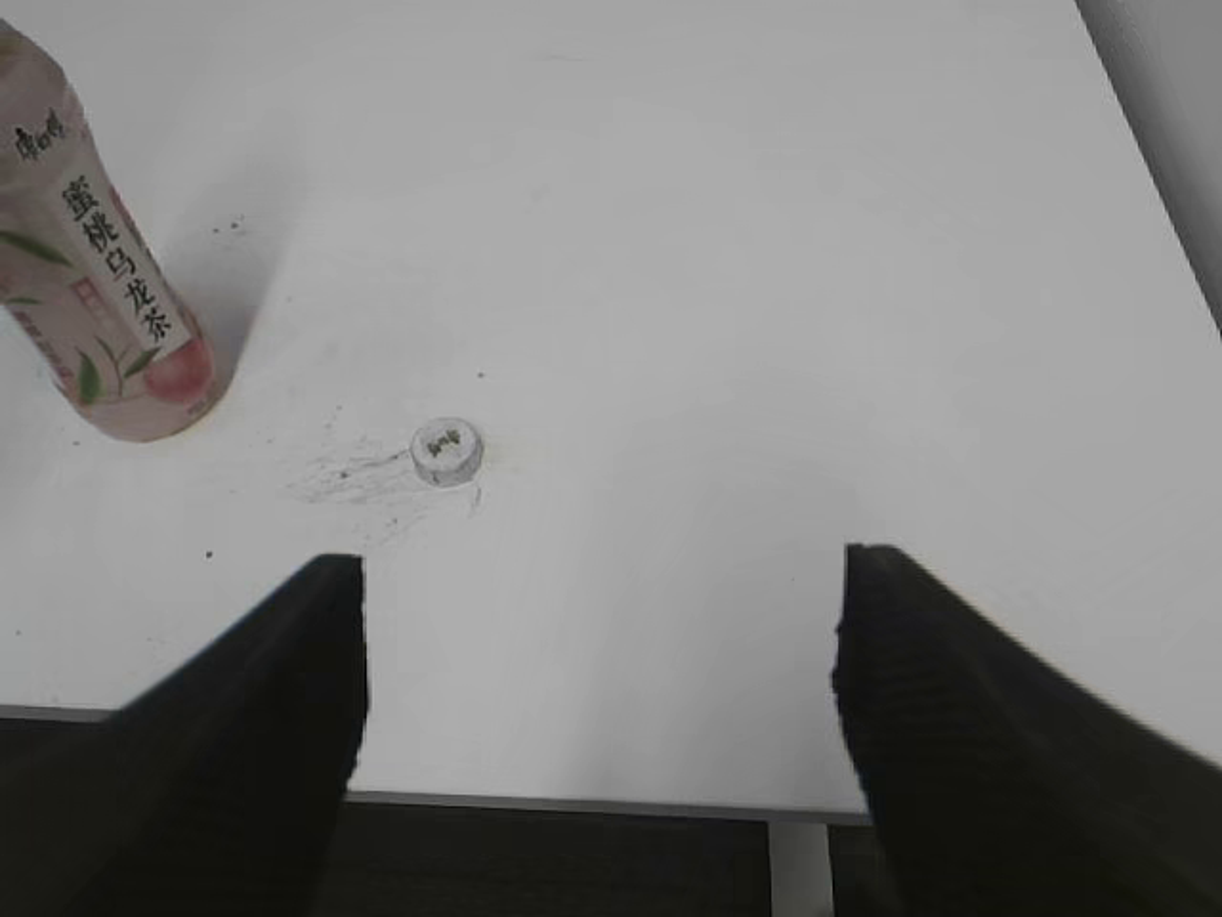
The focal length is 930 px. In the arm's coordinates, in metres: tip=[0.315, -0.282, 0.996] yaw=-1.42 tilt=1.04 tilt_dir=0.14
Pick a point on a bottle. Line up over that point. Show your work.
Bottle: at (86, 291)
Spot straight below the gripper: (586, 907)
Offset right in the image ≈ -0.187 m
Offset up in the image ≈ 0.200 m
Image right, in the arm's axes = (cos(yaw), sin(yaw)) = (cos(-1.42), sin(-1.42)) = (0.150, -0.989)
Image up, in the arm's axes = (-sin(yaw), cos(yaw)) = (0.989, 0.150)
Move = offset right * image right + offset up * image up = -0.187 * (0.150, -0.989) + 0.200 * (0.989, 0.150) = (0.170, 0.215) m
Target = tip + move = (0.315, -0.282) + (0.170, 0.215) = (0.485, -0.067) m
Distance to move = sqrt(0.170^2 + 0.215^2) = 0.274 m
Lined up before the move (within 0.02 m)? 0.274 >= 0.02, so no
